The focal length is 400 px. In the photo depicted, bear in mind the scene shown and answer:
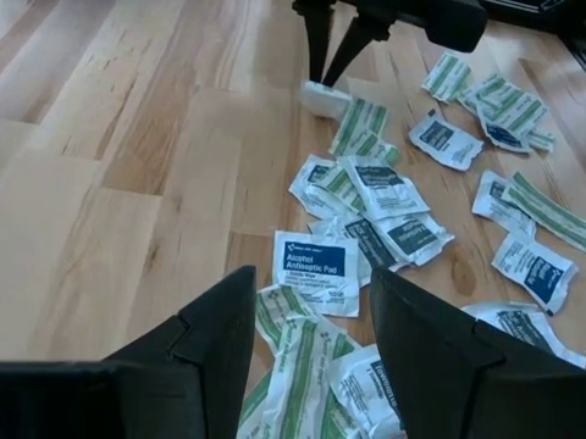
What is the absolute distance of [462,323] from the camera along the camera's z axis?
73mm

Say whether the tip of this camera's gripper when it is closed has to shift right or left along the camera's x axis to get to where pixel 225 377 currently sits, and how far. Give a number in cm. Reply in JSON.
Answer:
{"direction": "left", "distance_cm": 1.9}

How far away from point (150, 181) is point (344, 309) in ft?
0.474

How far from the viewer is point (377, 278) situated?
10.2 centimetres

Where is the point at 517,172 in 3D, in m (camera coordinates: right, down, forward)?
(0.184, -0.038, 0.327)

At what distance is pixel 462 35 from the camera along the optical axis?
280mm

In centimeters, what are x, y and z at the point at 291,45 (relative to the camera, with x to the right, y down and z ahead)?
(-0.2, -16.9, 38.5)

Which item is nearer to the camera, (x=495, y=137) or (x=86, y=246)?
(x=86, y=246)

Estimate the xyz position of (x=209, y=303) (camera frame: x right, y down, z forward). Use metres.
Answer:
(-0.017, 0.017, 0.081)

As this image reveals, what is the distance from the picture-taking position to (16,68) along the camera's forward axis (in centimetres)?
28.5

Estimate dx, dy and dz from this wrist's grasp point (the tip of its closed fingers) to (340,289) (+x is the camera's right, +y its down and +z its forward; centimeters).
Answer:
(2.0, 2.1, 12.1)

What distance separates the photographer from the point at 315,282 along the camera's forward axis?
0.755 ft

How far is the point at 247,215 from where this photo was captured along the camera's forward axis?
0.252 m

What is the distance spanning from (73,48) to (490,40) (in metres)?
0.462

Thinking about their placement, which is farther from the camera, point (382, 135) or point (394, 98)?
point (394, 98)

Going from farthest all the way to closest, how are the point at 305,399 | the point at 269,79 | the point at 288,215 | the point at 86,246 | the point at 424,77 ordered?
the point at 424,77
the point at 269,79
the point at 288,215
the point at 86,246
the point at 305,399

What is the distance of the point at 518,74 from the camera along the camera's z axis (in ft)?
1.481

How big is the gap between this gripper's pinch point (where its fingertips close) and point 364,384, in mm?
112

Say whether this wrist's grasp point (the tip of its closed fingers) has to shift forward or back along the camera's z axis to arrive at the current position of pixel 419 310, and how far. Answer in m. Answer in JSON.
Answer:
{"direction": "back", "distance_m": 0.030}

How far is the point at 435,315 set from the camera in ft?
0.252

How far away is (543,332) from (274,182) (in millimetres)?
194

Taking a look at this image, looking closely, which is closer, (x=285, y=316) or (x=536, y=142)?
(x=285, y=316)

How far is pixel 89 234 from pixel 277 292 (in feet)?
0.364

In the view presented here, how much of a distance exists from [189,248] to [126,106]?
0.132 m

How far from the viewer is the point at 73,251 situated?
0.211 meters

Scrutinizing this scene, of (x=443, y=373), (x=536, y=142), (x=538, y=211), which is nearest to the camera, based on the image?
(x=443, y=373)

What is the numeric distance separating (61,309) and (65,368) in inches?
7.32
